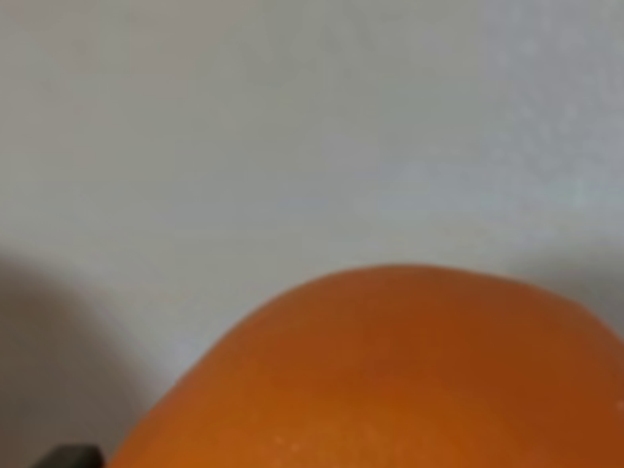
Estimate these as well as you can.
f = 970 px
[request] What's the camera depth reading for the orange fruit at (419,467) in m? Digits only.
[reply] 0.075
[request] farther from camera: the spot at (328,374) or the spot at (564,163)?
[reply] spot at (564,163)
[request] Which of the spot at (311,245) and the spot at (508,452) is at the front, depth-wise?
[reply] spot at (508,452)
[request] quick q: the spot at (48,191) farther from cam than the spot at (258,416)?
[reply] yep
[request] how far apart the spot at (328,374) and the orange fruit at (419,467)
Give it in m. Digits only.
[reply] 0.012
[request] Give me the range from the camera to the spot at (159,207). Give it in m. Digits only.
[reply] 0.176
